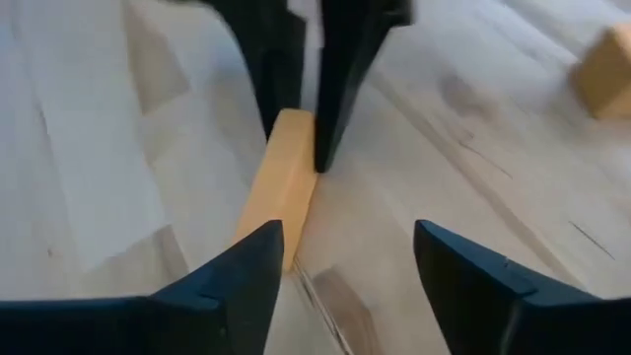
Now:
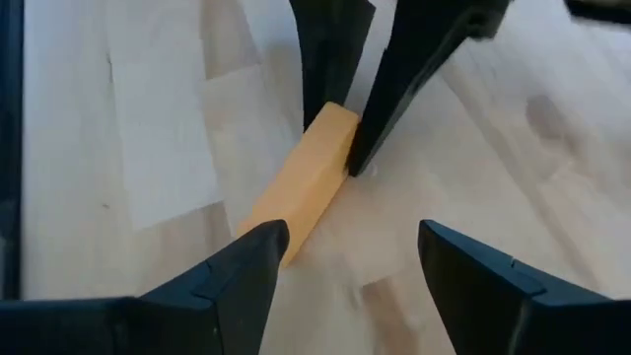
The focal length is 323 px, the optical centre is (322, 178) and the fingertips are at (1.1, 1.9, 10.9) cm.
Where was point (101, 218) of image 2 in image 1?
[45, 265]
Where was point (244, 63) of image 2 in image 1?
[180, 91]
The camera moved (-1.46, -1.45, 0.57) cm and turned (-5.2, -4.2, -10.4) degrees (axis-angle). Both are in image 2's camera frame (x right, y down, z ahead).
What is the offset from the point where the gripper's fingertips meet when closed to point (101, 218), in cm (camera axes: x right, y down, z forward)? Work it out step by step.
In image 1: (45, 265)
Lens distortion: small
Corrected for the turn = (45, 265) rotated by (5.2, 4.2, 10.4) degrees = (79, 185)
Disparity in y = 185 - 218 = -33 px
Pixels from centre = 185 - 178 = 7 px
Depth = (focal length * move down - pixels from centre * move ahead) / disparity = (323 * (-1.45) - 7 * 0.57) / (-33) = (-468.35 - 3.99) / (-33) = -472.34 / (-33) = 14.3 cm
Right of the camera = (x - centre x) * depth / focal length = (101 - 322) * 14.3 / 323 = -9.8 cm
Down from the camera = (y - centre y) * depth / focal length = (218 - 178) * 14.3 / 323 = 1.8 cm
From the fingertips = (right, down, depth) - fingertips = (-9.8, 1.8, 14.3) - (1.1, 1.9, 10.9) = (-10.9, -0.1, 3.4) cm
Between the fingers? no
